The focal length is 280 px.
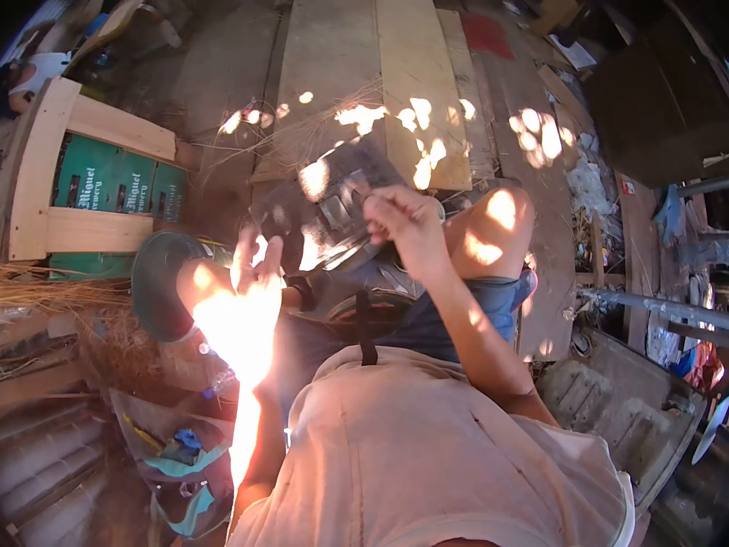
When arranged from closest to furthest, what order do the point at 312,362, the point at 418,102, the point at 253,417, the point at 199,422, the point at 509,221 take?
the point at 253,417
the point at 509,221
the point at 312,362
the point at 199,422
the point at 418,102

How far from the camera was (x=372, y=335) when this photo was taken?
49.2 centimetres

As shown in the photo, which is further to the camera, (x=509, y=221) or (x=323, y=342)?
(x=323, y=342)

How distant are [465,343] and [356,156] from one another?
0.36m

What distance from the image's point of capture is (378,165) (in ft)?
1.53

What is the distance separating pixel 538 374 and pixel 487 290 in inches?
37.79

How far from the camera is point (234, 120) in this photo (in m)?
0.92

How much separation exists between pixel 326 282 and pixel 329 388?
0.57 m

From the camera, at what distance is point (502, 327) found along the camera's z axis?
1.410 ft

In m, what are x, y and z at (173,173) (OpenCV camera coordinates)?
(-0.736, -0.403, 0.852)

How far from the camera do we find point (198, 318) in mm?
417

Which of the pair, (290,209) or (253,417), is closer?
(253,417)

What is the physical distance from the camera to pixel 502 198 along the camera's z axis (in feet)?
1.33

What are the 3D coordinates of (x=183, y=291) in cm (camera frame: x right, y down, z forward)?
(-32.5, 2.7, 42.8)

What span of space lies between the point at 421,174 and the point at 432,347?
0.61 m

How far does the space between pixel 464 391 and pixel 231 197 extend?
0.96 metres

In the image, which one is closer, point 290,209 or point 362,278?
point 290,209

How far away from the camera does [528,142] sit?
880 mm

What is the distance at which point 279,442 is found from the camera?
33.3 centimetres

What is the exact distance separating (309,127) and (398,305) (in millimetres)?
659

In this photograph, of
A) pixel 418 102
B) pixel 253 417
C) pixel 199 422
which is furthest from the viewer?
pixel 418 102

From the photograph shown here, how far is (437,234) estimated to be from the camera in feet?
1.00

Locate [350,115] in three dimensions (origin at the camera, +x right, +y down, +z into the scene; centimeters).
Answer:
(-5.0, -55.3, 87.0)
